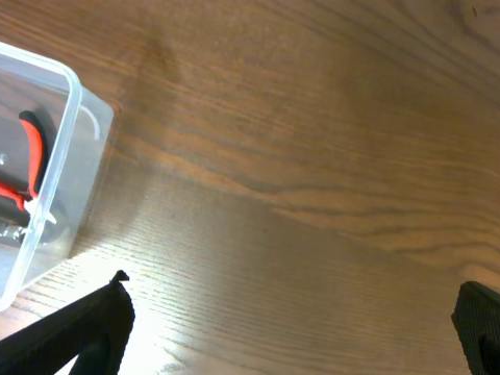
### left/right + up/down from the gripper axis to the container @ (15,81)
Go 26.3 centimetres to the left and 2.9 centimetres up.

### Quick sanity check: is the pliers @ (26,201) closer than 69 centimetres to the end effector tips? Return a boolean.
true

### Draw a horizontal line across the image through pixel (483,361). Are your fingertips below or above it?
In the image, the fingertips are above pixel (483,361).

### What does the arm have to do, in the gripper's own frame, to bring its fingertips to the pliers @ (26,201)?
The TCP reaches the pliers @ (26,201) after a tool-frame translation of 24.8 centimetres to the left, 7.2 centimetres down and 20.5 centimetres forward.

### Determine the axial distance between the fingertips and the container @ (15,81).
Close to 25.6 centimetres.

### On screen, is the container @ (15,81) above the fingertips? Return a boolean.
True.

